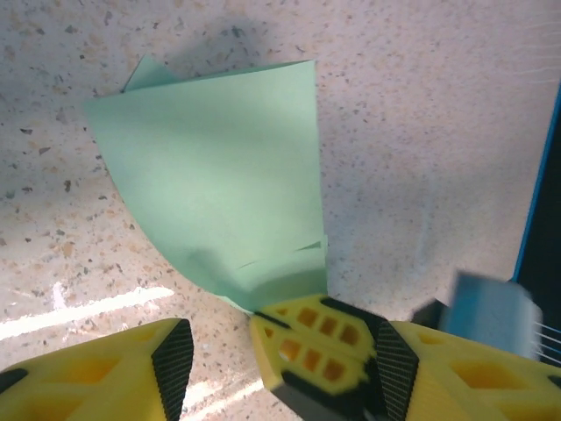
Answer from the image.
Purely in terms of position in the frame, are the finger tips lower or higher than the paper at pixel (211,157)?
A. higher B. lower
B
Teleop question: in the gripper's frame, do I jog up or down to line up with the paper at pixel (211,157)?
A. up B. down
A
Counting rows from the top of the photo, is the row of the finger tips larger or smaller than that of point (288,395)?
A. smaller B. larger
A
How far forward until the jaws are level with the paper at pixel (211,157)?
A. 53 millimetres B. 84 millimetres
B
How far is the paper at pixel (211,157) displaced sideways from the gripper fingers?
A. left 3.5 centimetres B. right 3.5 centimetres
A
